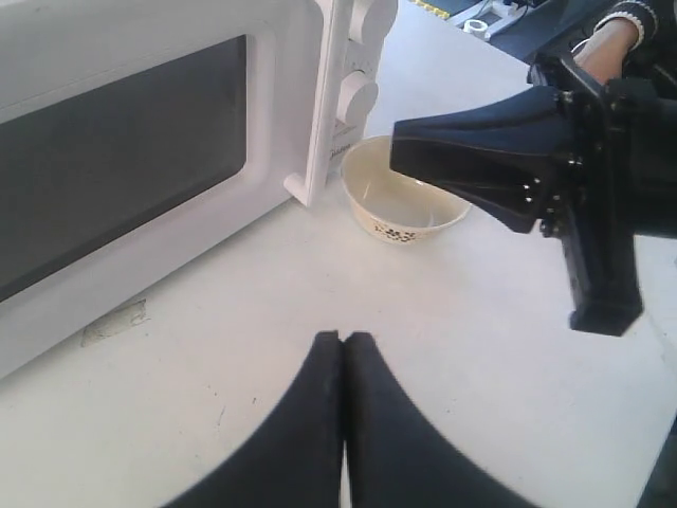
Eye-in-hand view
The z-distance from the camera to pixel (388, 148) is 52.6 centimeters.
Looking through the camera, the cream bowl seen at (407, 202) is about 53.1 centimeters away.
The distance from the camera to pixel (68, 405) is 35.8 centimeters.
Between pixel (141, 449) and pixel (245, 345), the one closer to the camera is pixel (141, 449).
